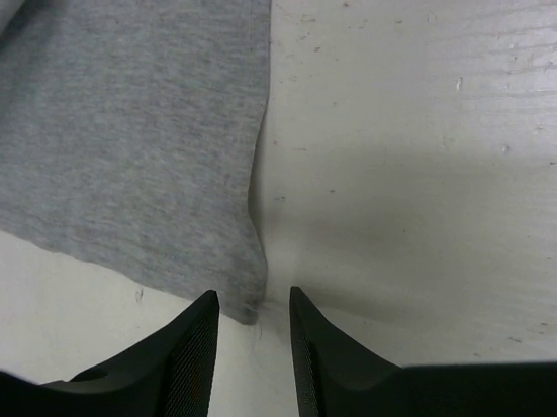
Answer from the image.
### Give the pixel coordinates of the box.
I don't see any box in this image.

